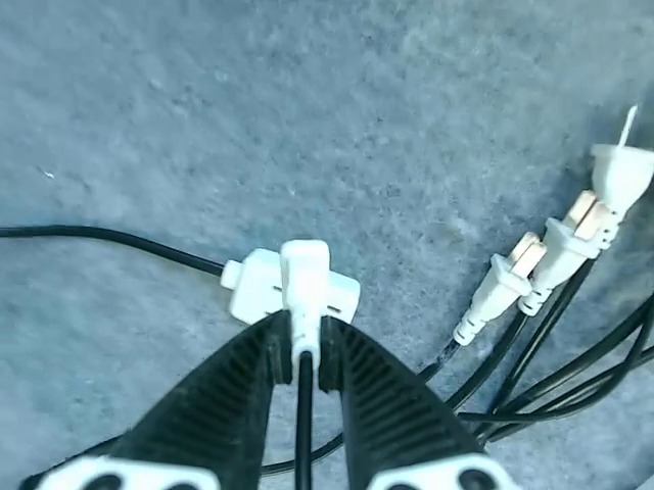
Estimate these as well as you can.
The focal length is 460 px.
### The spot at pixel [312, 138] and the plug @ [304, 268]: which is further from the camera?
the spot at pixel [312, 138]

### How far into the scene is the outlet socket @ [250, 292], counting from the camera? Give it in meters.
0.20m

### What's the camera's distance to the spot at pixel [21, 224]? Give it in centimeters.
22cm

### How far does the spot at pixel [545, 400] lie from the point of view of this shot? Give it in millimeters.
212mm

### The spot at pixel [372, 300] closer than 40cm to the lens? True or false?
true

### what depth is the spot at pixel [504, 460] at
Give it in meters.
0.22m

